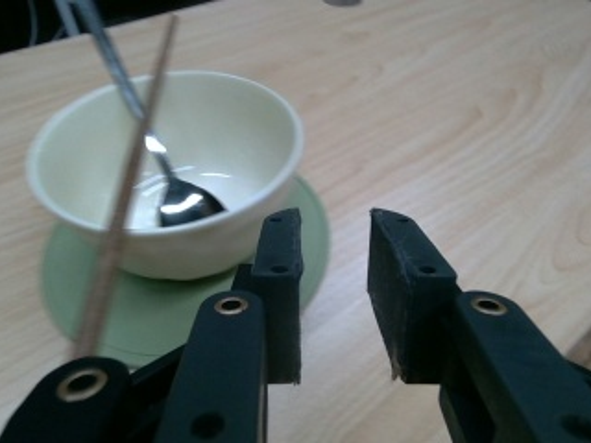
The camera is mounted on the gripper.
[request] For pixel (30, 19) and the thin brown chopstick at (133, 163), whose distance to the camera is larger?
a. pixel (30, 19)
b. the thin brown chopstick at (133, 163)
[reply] a
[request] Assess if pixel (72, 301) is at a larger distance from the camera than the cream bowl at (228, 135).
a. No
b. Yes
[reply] a
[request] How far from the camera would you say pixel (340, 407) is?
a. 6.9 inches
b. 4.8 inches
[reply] a
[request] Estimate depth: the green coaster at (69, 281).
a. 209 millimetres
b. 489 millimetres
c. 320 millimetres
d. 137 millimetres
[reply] a
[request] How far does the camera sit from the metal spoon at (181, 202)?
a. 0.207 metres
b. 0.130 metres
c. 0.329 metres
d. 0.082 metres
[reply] a
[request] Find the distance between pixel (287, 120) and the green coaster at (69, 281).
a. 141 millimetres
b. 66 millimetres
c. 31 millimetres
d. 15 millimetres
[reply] a
